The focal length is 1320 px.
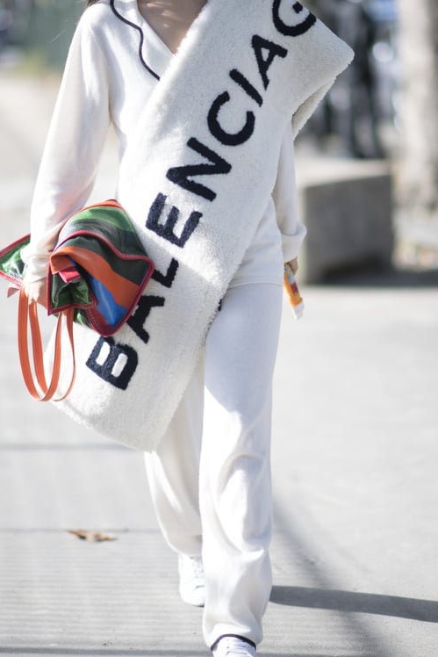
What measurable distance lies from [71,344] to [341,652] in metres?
1.09

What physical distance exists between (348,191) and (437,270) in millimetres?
864

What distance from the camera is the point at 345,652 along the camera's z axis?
3535 mm

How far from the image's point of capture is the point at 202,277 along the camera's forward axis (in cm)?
334

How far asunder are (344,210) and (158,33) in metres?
5.15

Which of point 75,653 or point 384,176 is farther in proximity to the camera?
point 384,176

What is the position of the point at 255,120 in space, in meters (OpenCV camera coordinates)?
(0.10, -0.54, 3.42)

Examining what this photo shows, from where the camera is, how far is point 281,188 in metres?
3.58

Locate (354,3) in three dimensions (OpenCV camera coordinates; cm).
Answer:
(136, -327, 1314)

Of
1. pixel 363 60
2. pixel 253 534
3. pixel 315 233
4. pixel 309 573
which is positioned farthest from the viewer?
pixel 363 60

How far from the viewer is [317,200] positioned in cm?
829

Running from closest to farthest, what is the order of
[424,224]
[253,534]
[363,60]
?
[253,534]
[424,224]
[363,60]

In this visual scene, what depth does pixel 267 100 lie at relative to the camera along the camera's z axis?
11.3 ft

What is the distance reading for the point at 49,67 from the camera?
37284 mm

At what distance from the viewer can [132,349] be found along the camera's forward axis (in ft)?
11.3

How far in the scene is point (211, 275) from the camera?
3326 millimetres

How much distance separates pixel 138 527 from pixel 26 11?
47.6m

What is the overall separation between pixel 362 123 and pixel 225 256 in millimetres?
12401

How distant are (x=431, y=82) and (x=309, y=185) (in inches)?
110

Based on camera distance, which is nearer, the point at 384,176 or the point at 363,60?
the point at 384,176

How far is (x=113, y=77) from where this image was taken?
11.3 ft

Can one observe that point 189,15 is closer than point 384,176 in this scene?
Yes

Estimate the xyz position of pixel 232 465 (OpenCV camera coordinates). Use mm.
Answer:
(33, 343, 3303)
